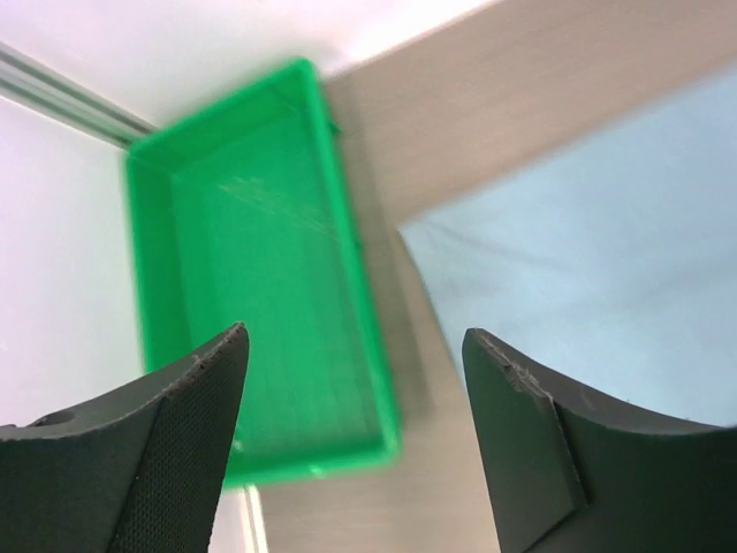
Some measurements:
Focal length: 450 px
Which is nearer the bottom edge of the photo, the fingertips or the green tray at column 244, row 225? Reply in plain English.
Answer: The fingertips are closer to the bottom edge than the green tray at column 244, row 225.
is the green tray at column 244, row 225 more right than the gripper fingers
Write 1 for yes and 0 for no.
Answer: 0
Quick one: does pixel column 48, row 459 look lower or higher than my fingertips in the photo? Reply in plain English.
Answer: In the photo, pixel column 48, row 459 appears lower than the fingertips.
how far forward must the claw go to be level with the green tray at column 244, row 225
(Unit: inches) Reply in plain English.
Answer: Moving straight along its axis, the tool tip reaches the level of the green tray at column 244, row 225 after 11.1 inches.
